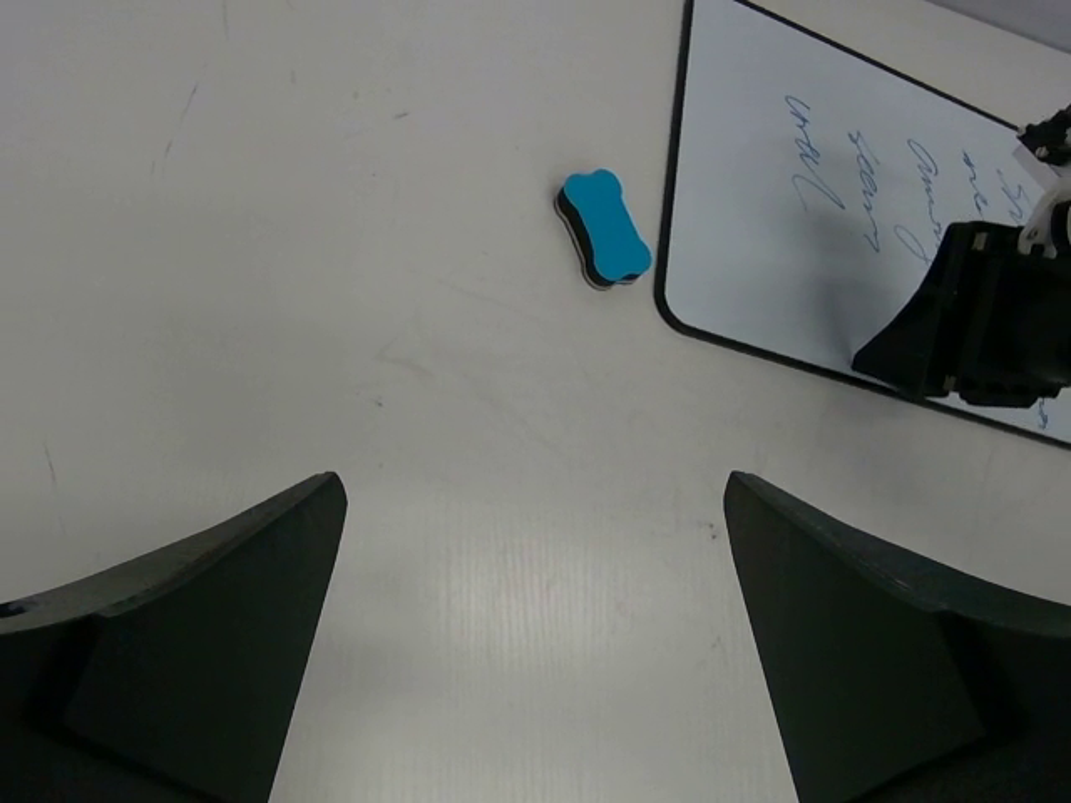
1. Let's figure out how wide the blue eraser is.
Approx. 3.9 centimeters.
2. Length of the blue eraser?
Approx. 7.5 centimeters.
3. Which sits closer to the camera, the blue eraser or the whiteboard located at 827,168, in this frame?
The blue eraser.
